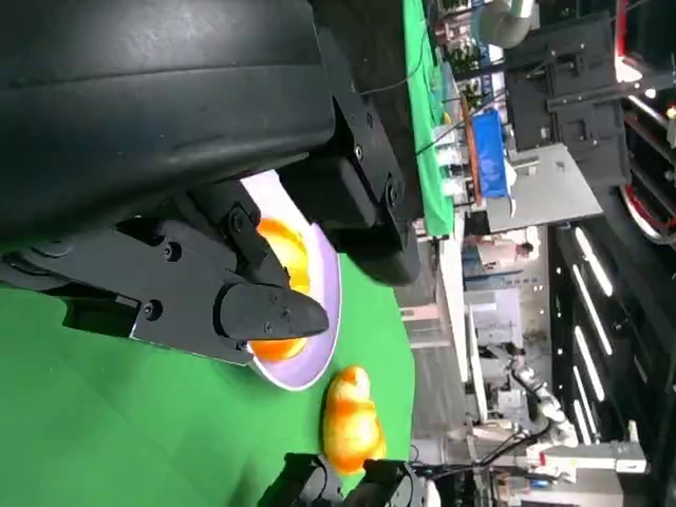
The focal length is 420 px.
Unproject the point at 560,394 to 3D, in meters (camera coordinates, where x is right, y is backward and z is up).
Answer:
(3.063, -5.834, -1.980)

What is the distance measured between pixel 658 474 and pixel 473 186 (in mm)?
5514

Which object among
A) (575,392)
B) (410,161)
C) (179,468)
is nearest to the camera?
(179,468)

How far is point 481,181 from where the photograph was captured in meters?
1.190

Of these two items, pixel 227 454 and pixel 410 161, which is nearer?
pixel 227 454

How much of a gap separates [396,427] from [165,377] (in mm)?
505

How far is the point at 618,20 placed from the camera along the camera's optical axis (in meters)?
5.181

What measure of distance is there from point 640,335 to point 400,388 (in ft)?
18.114

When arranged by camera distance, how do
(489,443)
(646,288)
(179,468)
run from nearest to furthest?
(179,468) < (489,443) < (646,288)

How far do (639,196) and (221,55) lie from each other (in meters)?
6.677

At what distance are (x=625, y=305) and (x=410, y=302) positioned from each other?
5.196m

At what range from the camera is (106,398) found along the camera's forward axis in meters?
0.187

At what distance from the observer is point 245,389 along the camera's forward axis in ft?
0.954

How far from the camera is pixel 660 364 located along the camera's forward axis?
15.130 ft

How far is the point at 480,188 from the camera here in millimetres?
1208

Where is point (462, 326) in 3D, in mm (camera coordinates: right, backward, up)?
(493, -1732, -300)

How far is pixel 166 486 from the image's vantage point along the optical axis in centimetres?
21.2

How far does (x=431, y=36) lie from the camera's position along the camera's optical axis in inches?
47.99

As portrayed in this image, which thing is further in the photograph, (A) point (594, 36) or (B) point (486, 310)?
(B) point (486, 310)

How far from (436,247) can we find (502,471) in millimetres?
2006

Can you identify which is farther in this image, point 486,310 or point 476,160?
point 486,310

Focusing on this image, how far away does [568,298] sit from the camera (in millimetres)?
5673

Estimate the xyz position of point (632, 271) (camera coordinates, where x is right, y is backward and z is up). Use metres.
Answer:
(3.475, -4.961, -0.204)
